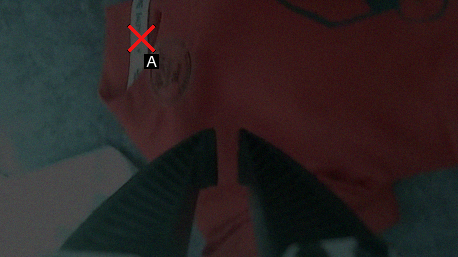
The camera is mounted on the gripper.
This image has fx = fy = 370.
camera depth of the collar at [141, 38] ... 19.9cm.
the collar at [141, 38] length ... 5.3cm.
